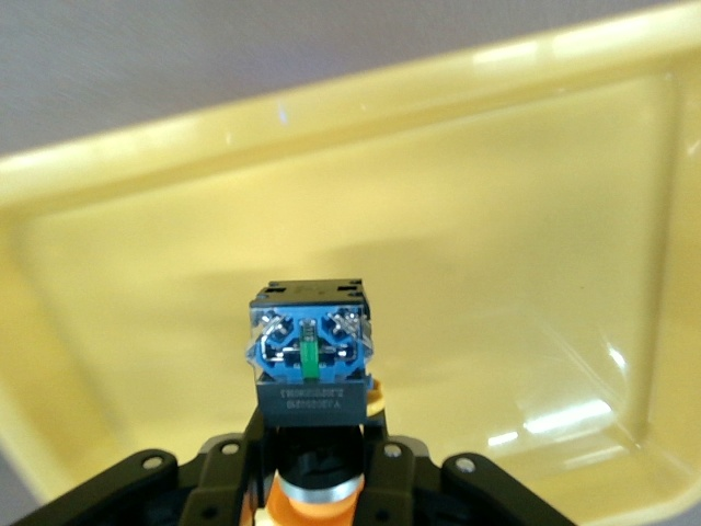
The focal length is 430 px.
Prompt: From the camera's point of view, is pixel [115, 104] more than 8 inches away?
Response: No

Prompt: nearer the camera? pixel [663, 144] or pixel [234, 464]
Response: pixel [234, 464]

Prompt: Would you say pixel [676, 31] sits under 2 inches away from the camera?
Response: No

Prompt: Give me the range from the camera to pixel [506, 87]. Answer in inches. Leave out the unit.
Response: 6.0

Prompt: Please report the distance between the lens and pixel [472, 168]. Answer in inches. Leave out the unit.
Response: 7.1

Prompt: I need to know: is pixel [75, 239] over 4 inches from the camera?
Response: Yes

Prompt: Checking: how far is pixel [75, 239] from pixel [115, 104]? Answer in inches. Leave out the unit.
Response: 2.3

